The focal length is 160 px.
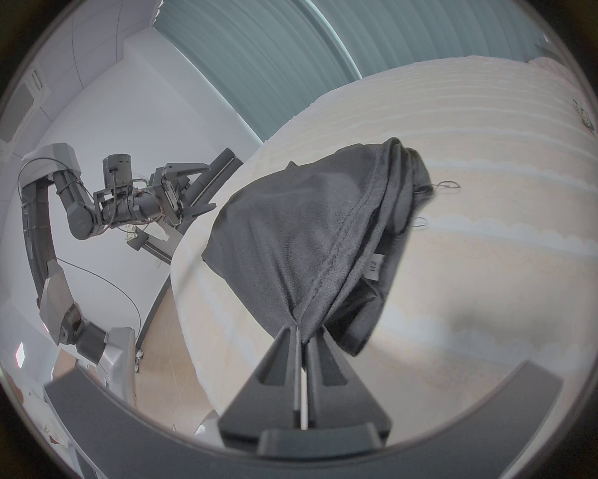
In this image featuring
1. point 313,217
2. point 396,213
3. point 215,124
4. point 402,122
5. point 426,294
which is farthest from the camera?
point 215,124

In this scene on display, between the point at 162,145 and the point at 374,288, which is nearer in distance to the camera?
the point at 374,288

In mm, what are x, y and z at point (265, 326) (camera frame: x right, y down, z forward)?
(-26, 67, 113)

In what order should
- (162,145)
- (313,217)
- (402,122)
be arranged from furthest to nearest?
(162,145) → (402,122) → (313,217)

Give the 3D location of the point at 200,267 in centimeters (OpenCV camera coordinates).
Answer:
(-18.9, 5.3, 27.9)

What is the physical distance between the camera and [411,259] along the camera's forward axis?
9.4 cm

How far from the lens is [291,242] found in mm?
129

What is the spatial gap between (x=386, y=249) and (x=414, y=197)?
0.054m

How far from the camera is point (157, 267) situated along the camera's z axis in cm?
168.6

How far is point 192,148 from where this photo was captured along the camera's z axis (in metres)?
1.655

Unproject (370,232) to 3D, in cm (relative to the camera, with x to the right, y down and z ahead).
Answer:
(4.8, -0.5, 10.1)

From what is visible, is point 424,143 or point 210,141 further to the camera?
point 210,141

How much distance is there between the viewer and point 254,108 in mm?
1619

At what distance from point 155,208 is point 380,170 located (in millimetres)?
323

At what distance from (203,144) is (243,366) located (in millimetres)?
2387

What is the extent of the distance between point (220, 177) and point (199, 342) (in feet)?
6.797

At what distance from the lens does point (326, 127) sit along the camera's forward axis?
0.361 m

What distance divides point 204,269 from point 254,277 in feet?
0.582

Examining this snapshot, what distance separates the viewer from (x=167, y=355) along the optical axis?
42.66 inches

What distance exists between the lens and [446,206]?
0.313 feet

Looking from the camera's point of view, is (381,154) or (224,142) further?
(224,142)

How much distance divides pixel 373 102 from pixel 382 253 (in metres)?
0.439

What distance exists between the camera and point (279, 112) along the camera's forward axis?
1.572 m
